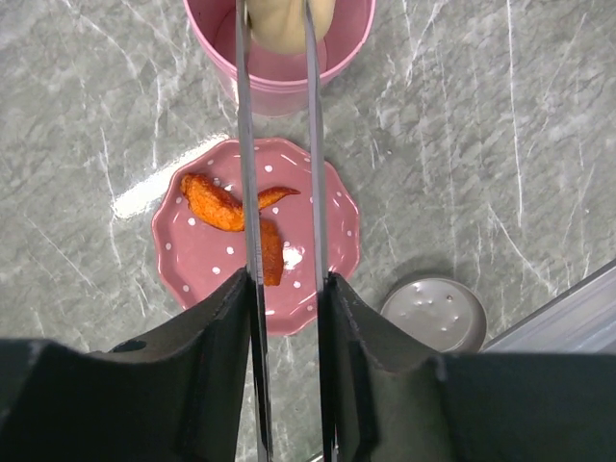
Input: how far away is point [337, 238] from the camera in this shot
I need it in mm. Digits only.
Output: 379
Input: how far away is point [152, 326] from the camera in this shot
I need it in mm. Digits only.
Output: 384
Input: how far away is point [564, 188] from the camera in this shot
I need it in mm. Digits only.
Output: 416
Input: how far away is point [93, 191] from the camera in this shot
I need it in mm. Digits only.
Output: 352
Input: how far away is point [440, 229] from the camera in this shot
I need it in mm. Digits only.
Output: 405
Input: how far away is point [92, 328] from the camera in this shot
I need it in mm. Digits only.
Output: 377
